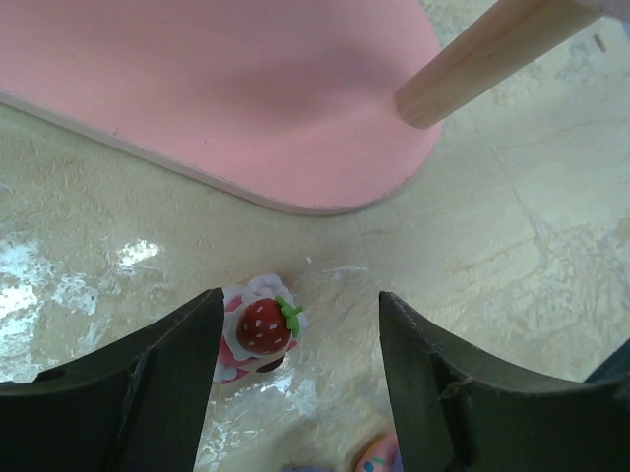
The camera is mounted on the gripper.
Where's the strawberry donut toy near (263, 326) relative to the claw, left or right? Pretty sure it's left.
